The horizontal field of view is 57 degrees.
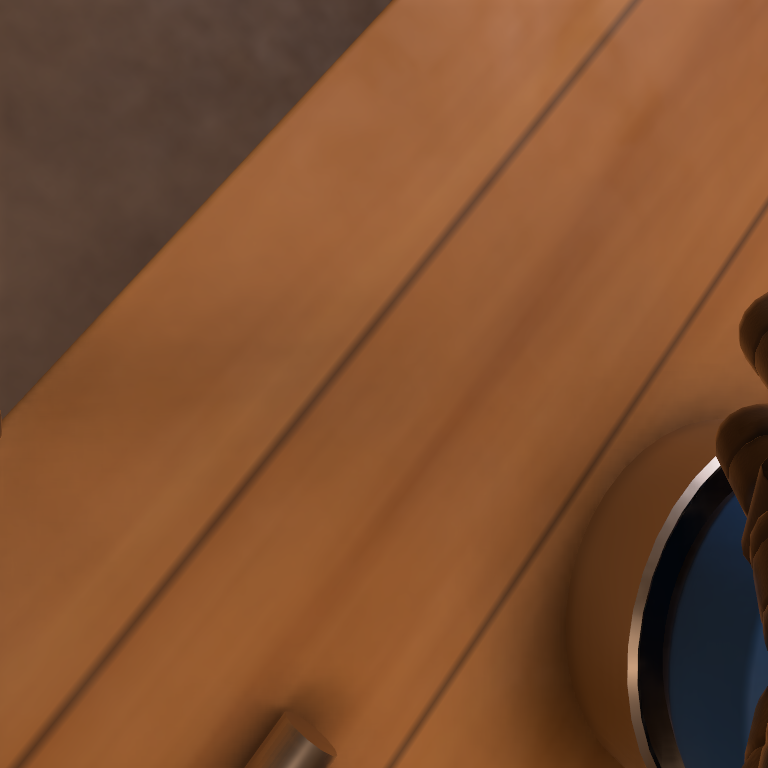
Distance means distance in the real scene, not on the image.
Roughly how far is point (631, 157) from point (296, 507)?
0.471 ft

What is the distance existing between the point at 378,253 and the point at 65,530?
99 mm

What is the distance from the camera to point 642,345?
216 millimetres

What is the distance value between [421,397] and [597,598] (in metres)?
0.075

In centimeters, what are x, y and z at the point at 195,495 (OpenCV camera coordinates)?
(-4.4, 2.6, 16.5)

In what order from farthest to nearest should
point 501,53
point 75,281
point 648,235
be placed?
point 75,281 > point 648,235 > point 501,53

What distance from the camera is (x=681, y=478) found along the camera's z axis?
0.192 m

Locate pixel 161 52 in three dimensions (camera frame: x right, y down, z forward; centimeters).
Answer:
(-28.4, -42.3, 89.5)

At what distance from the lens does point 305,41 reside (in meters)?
0.968

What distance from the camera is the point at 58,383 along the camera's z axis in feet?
0.500

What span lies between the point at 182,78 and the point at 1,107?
8.56 inches

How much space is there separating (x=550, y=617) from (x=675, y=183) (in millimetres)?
138

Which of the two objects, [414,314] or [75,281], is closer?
[414,314]

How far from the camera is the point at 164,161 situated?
0.901 meters

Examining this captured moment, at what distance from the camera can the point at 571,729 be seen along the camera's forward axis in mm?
210

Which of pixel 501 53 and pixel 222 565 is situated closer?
pixel 222 565

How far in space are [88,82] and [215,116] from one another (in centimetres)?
15.5

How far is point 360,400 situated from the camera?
180 millimetres

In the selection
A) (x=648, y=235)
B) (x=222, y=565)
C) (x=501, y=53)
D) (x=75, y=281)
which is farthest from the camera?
(x=75, y=281)

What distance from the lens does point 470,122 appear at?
190mm

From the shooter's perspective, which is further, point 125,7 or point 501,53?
point 125,7

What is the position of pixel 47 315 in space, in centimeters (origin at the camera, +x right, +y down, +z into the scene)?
(-40.9, -8.3, 85.4)

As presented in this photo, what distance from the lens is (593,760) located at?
0.214 m
